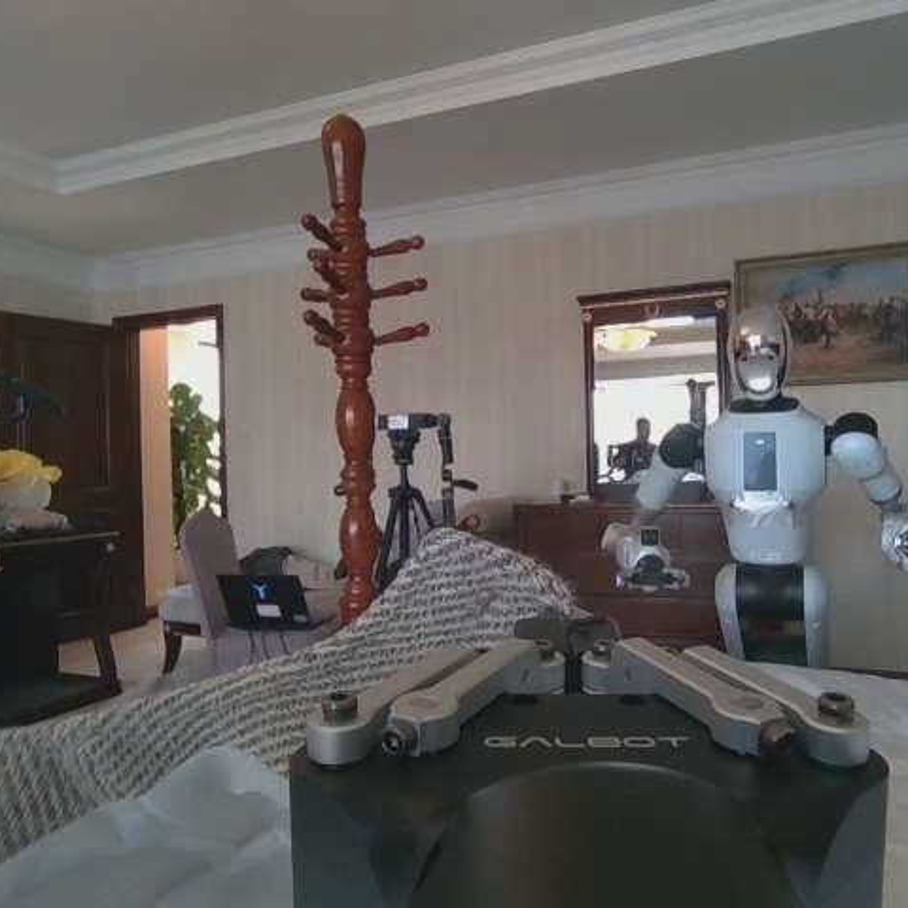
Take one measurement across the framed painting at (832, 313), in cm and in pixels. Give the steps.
Physical size ≈ 59.1 cm
Opposite edges: (828, 253), (837, 383)
Apparent size = sqrt((837 - 828)^2 + (383 - 253)^2) = 130 px
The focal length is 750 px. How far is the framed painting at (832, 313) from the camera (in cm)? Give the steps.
Distance = focal length * physical size / apparent size = 750 * 59.1 / 130 = 341.0 cm
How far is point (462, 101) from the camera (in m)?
2.892
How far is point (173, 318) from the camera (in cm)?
475.6
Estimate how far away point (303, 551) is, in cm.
440.3
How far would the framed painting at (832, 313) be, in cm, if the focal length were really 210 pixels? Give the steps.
Distance = focal length * physical size / apparent size = 210 * 59.1 / 130 = 95.5 cm
